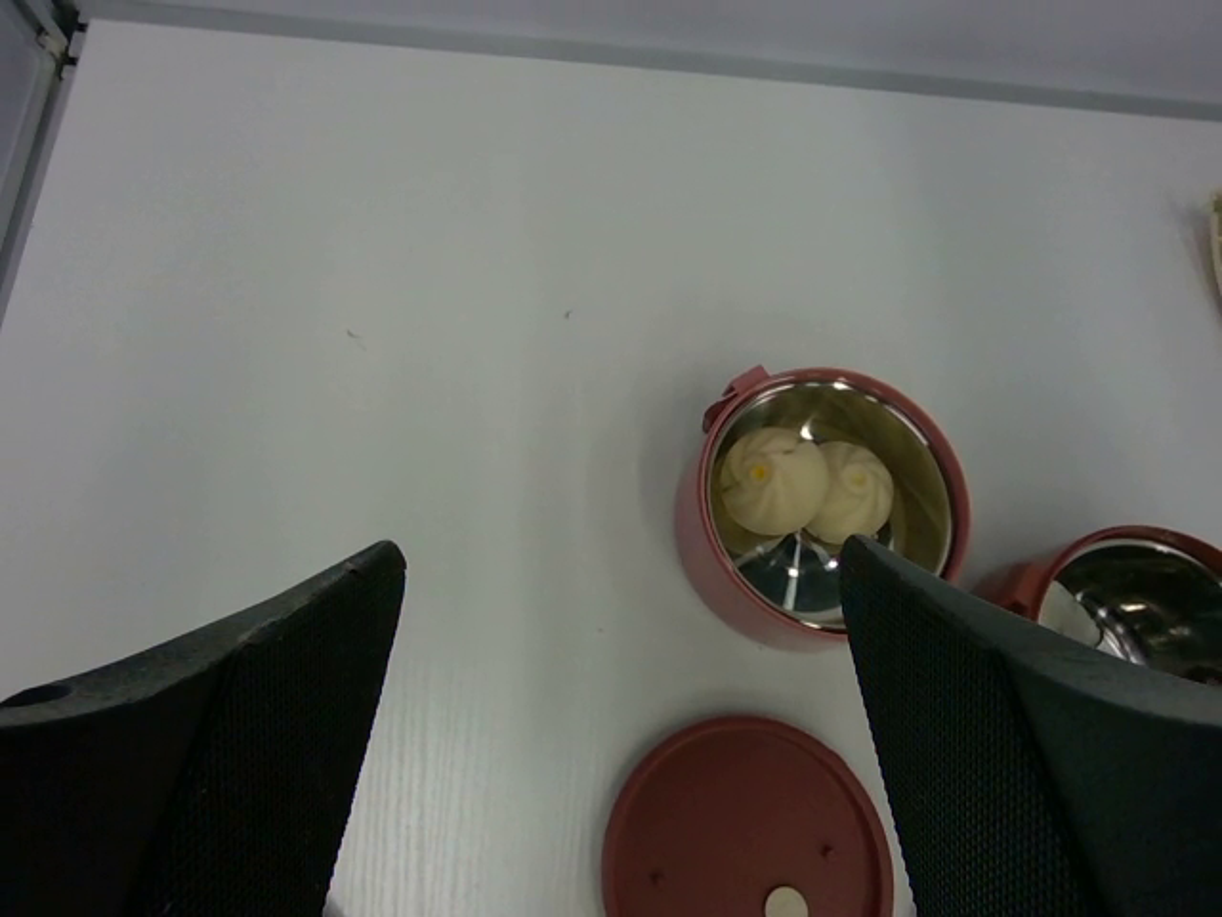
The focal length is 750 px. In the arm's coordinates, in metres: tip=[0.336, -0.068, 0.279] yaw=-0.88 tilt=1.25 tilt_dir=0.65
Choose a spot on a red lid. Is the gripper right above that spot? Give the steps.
Red lid: at (739, 810)
Spot straight below the gripper: (563, 675)
Gap right in the image ≈ 0.091 m
Gap up in the image ≈ -0.067 m
Image right, in the arm's axes = (cos(yaw), sin(yaw)) = (cos(-0.88), sin(-0.88)) = (0.637, -0.771)
Image up, in the arm's axes = (-sin(yaw), cos(yaw)) = (0.771, 0.637)
Move = gap right * image right + gap up * image up = 0.091 * (0.637, -0.771) + (-0.067) * (0.771, 0.637) = (0.006, -0.113) m
New position = tip + move = (0.336, -0.068) + (0.006, -0.113) = (0.342, -0.181) m
Length of the move = sqrt(0.006^2 + (-0.113)^2) = 0.113 m
Lined up (within 0.02 m)? 0.113 >= 0.02, so no
